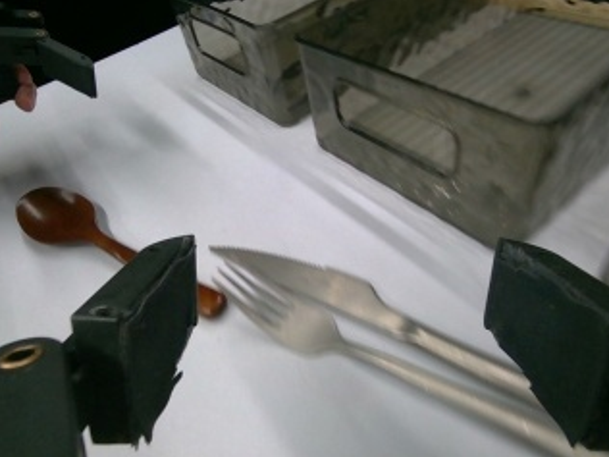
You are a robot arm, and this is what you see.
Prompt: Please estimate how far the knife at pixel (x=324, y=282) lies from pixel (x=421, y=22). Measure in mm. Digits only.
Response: 208

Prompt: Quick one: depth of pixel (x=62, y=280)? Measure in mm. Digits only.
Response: 251

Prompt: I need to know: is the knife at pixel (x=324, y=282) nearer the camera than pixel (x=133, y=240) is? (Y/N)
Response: Y.

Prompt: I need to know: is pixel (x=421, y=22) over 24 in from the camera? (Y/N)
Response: N.

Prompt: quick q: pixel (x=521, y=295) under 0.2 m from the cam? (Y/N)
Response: Y.

